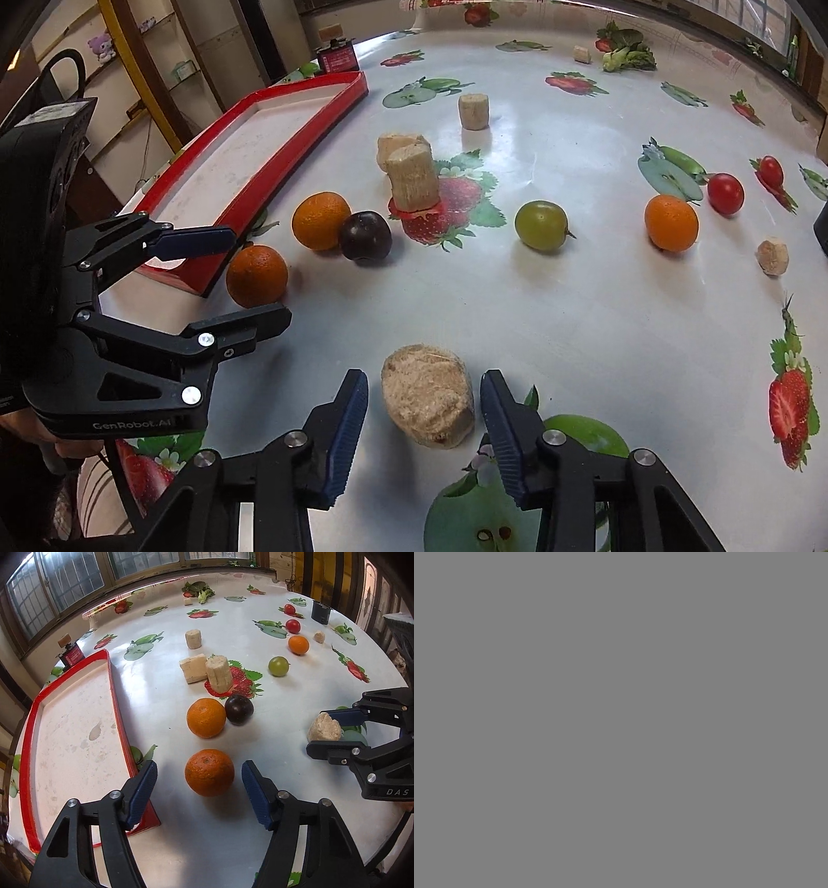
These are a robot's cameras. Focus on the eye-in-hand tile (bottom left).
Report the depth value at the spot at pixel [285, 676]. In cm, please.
18.3

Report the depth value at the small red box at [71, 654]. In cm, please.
26.1

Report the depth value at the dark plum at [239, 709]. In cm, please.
13.9

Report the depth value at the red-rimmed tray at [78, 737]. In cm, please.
16.7

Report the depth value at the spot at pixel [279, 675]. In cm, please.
17.8

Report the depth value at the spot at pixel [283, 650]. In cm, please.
21.6

